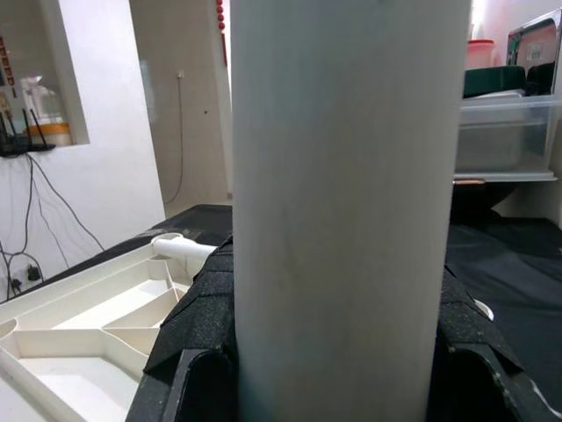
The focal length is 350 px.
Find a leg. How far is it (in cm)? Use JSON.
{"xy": [347, 201], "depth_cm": 5.2}
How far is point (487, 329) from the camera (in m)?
0.06
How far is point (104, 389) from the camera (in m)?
0.26
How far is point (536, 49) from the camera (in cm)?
60.4
